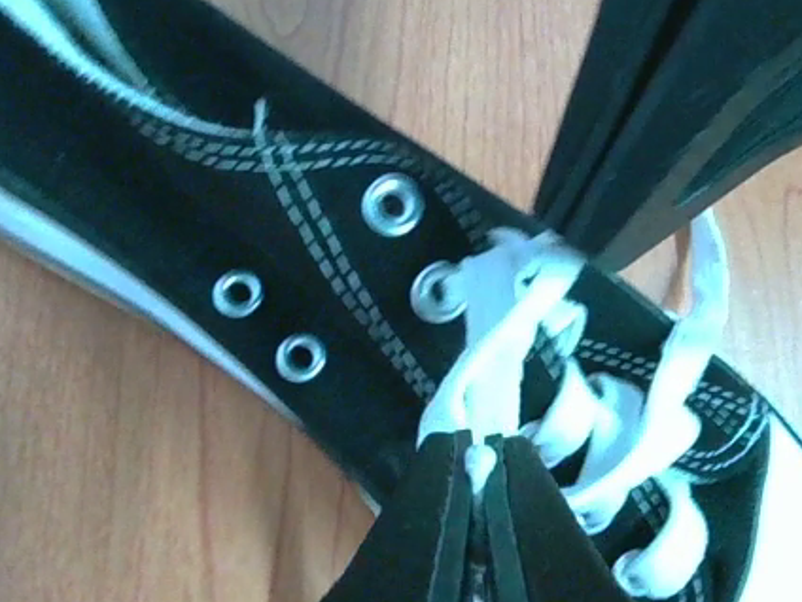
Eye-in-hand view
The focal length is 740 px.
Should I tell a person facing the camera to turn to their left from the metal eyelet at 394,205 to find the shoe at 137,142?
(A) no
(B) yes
A
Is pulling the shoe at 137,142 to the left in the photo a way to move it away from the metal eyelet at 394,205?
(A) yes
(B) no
A
